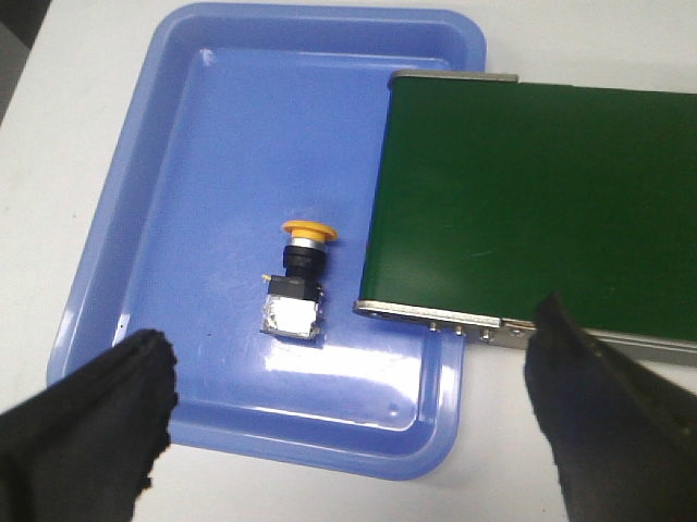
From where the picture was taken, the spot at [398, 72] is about 343 millimeters away.
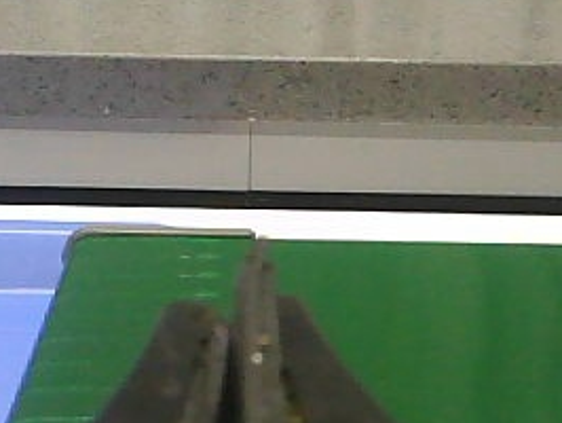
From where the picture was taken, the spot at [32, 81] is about 572 millimeters away.
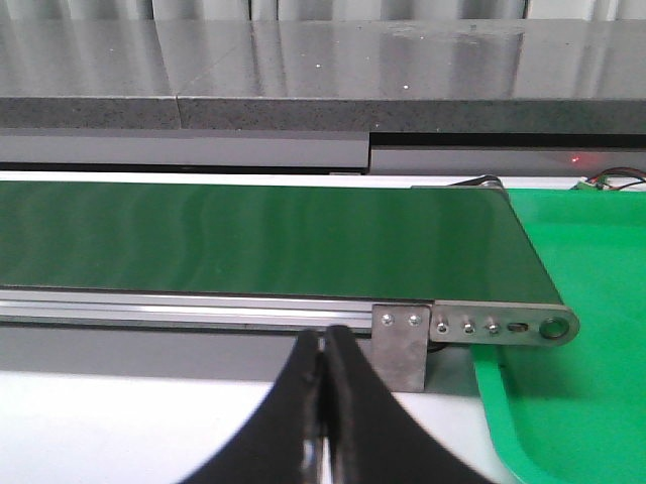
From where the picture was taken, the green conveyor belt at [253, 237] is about 355 millimeters away.
